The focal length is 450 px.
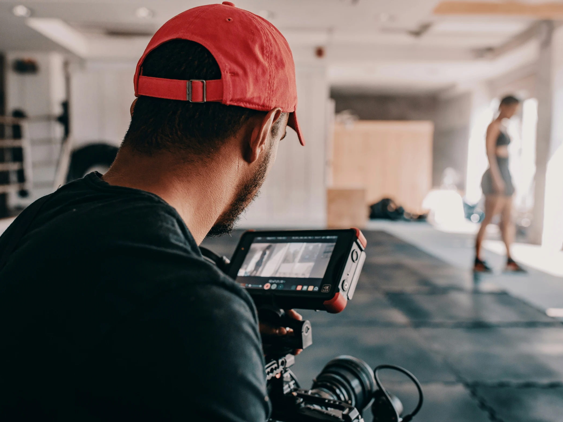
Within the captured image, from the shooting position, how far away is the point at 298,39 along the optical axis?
617 centimetres

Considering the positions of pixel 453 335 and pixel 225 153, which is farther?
pixel 453 335

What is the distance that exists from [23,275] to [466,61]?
7217mm

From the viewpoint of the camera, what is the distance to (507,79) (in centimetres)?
714

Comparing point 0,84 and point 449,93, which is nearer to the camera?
point 0,84

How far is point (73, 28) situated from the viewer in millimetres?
5936

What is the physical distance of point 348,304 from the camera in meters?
2.77

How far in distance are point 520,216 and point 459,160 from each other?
269 centimetres

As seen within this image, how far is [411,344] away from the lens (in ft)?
6.93

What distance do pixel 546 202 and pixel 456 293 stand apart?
2871 mm

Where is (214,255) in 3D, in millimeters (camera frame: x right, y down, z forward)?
(-125, 85, 850)

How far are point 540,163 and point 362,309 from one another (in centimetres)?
375

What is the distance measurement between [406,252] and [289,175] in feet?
8.76

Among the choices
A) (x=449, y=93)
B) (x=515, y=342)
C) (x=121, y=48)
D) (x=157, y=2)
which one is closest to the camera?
(x=515, y=342)

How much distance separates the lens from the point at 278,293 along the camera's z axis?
30.5 inches

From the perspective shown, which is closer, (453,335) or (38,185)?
(453,335)

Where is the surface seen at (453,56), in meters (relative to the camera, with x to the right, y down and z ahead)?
(2.52, -2.27, 6.57)

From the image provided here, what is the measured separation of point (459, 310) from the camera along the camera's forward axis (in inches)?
103

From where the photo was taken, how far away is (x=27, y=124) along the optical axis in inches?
250

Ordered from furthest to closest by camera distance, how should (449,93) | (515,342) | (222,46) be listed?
(449,93) → (515,342) → (222,46)

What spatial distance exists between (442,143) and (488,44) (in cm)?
334

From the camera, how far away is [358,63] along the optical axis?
6.71 m

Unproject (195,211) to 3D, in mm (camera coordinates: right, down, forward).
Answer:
(-104, 1, 545)
